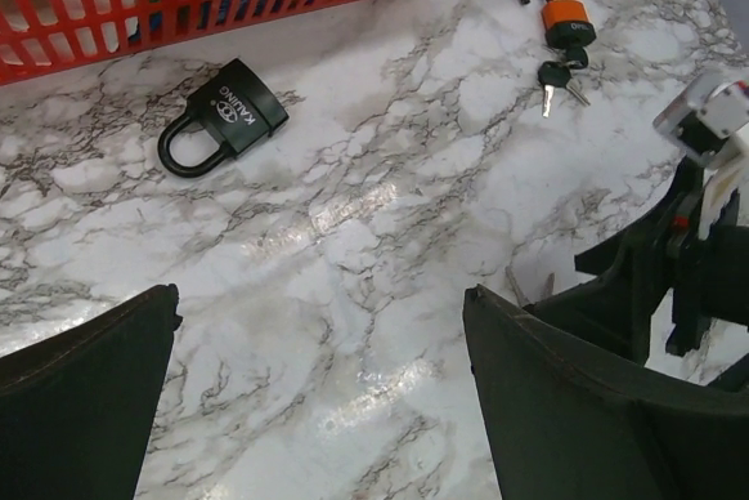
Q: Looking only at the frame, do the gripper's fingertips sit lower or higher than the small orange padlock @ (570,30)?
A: lower
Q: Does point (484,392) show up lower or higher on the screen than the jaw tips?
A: lower
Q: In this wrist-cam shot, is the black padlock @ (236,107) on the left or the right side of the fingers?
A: left
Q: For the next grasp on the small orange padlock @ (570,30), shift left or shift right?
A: right
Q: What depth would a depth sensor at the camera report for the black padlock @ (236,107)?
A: 346 mm
